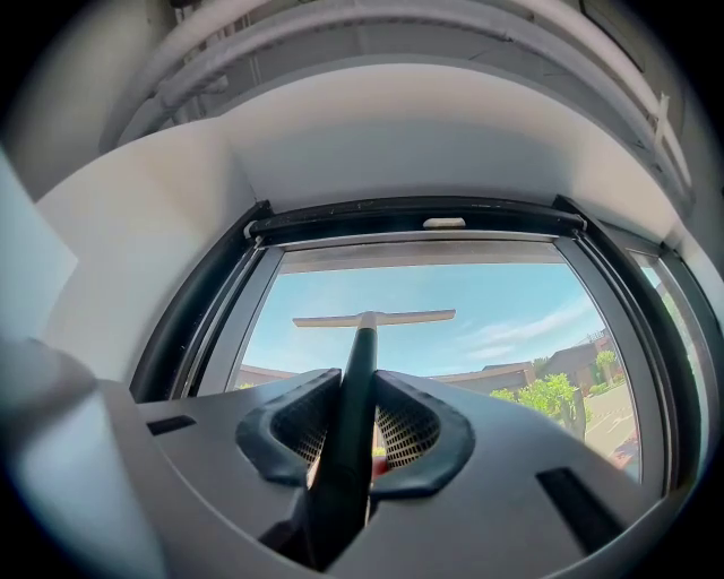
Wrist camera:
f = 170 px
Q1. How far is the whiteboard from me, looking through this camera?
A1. This photo doesn't show any whiteboard.

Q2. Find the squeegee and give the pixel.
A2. (358, 373)

